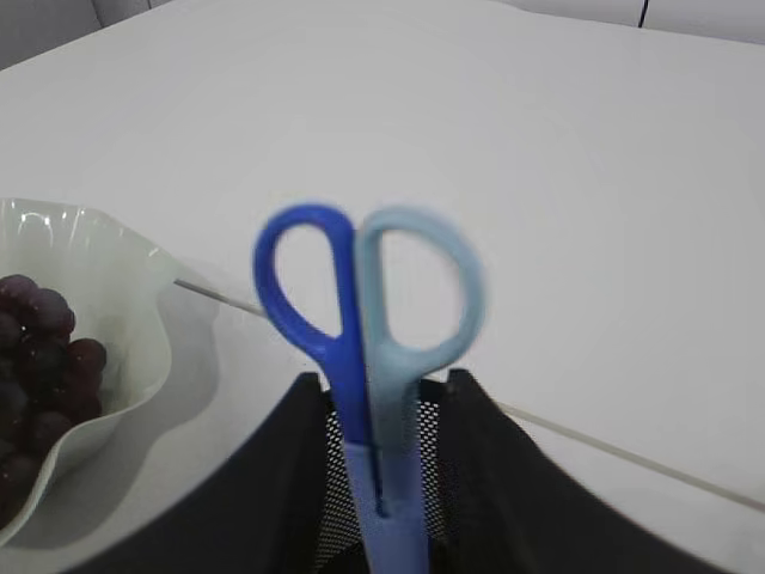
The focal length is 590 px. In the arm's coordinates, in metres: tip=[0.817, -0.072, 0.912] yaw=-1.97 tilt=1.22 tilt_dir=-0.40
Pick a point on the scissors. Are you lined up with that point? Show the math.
Scissors: at (365, 311)
Going straight down, the gripper lands at: (379, 387)
Error right in the picture: about -0.003 m
Error up in the picture: about 0.002 m
Picture right, in the arm's axes = (cos(yaw), sin(yaw)) = (cos(-1.97), sin(-1.97)) = (-0.389, -0.921)
Picture up, in the arm's axes = (-sin(yaw), cos(yaw)) = (0.921, -0.389)
Move = error right * picture right + error up * picture up = -0.003 * (-0.389, -0.921) + 0.002 * (0.921, -0.389) = (0.003, 0.002) m
Goal = tip + move = (0.817, -0.072) + (0.003, 0.002) = (0.820, -0.070) m
Length of the move = sqrt(0.003^2 + 0.002^2) = 0.004 m
Lined up (within 0.02 m)? 0.004 < 0.02, so yes
